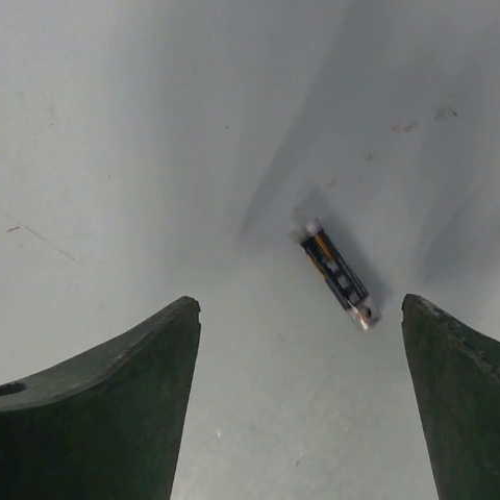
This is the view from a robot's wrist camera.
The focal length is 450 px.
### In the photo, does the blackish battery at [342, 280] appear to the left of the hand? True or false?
False

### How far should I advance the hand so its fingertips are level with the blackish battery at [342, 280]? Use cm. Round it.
1

